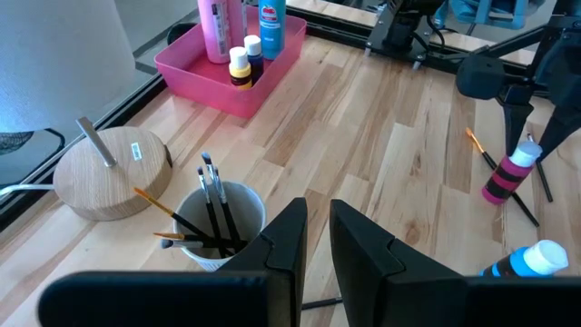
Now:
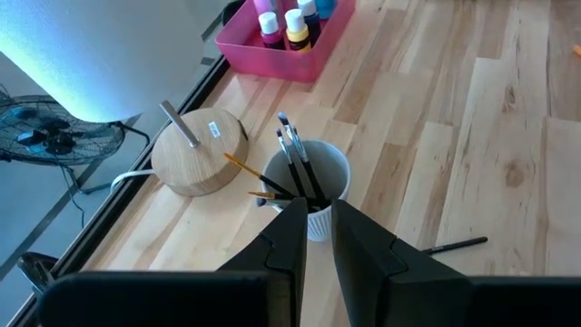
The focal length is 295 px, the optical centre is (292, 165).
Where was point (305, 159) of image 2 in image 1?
[223, 200]
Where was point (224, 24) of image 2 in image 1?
[169, 42]
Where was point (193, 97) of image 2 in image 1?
[119, 112]
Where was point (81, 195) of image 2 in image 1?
out of view
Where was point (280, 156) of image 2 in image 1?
[198, 194]
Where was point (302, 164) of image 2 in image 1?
[220, 205]
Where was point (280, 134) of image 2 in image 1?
[201, 173]
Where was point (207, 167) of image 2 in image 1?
[120, 191]
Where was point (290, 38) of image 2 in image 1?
[231, 73]
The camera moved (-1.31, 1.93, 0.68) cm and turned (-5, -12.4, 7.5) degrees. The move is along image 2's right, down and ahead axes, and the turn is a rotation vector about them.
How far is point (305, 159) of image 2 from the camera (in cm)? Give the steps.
Same point in image 1: (223, 200)
Lens distortion: small
With the camera's turn undone = (223, 200) rotated by (5, 12.4, -7.5) degrees = (291, 178)
Parallax in y = 178 - 159 = 19 px
Pixels from centre = 178 - 165 = 13 px
Depth = (focal length * move down - pixels from centre * move ahead) / parallax = (295 * 1.93 - 13 * 0.68) / 19 = (569.35 - 8.84) / 19 = 560.51 / 19 = 29.5 cm
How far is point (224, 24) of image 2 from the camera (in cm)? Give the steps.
Same point in image 1: (169, 42)
Lens distortion: small
With the camera's turn undone = (169, 42) rotated by (5, 12.4, -7.5) degrees = (220, 33)
Parallax in y = 33 - 24 = 9 px, too small to triangulate
Depth ≈ 61.4 cm
